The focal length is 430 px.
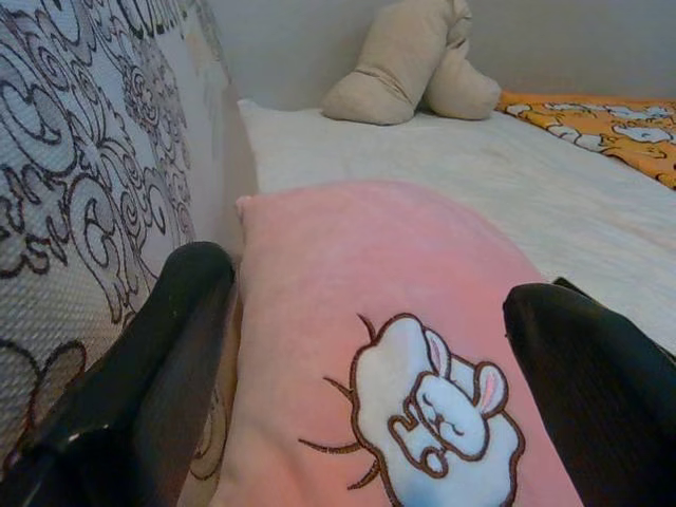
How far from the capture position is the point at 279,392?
0.609 ft

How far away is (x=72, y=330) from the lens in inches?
3.61

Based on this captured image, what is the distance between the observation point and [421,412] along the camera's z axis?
6.83 inches

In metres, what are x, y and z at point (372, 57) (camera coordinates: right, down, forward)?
(0.084, -0.522, 1.151)

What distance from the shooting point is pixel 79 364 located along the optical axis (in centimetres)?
9.1

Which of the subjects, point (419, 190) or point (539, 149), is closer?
point (419, 190)

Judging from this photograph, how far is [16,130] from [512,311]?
11.9 centimetres

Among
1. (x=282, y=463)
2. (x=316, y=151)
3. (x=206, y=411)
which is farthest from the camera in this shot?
(x=316, y=151)

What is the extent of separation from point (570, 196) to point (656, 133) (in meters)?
0.628

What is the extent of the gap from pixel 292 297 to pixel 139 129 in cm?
11.3

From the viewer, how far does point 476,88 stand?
1.169 meters

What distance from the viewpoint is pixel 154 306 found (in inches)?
2.98

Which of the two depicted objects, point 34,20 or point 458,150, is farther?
point 458,150

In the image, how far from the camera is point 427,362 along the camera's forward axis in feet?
0.623

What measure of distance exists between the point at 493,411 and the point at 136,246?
6.06 inches

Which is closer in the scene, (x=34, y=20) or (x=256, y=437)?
(x=34, y=20)

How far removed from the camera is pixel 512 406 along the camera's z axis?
0.183 metres

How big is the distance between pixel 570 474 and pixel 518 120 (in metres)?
1.302

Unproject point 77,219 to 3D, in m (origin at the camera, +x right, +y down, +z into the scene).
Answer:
(-0.067, -0.009, 0.110)

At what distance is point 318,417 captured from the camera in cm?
17.2

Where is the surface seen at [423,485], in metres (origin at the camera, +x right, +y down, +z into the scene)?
(0.030, 0.084, 0.155)

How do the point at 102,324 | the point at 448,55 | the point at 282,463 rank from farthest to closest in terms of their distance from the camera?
the point at 448,55
the point at 282,463
the point at 102,324

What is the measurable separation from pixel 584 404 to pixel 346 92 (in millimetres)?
1128
